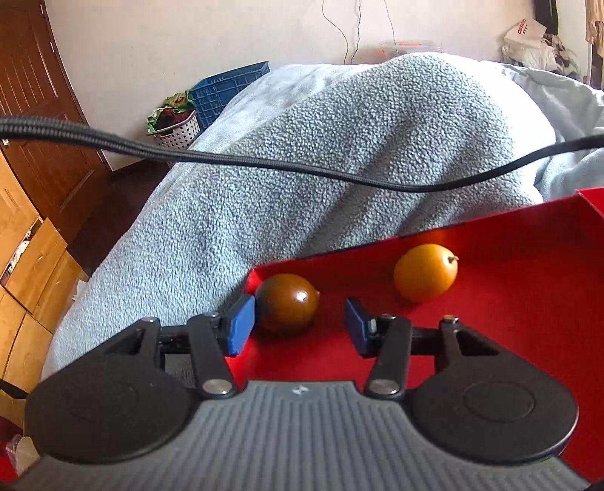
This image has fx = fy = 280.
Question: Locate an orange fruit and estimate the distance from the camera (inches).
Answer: <425, 276>, 5.8 inches

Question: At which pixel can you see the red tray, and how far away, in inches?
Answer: <510, 340>, 4.6 inches

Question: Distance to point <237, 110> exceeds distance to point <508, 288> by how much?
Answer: 20.0 inches

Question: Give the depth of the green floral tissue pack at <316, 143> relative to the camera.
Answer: No green floral tissue pack visible

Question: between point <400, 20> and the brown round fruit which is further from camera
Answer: Point <400, 20>

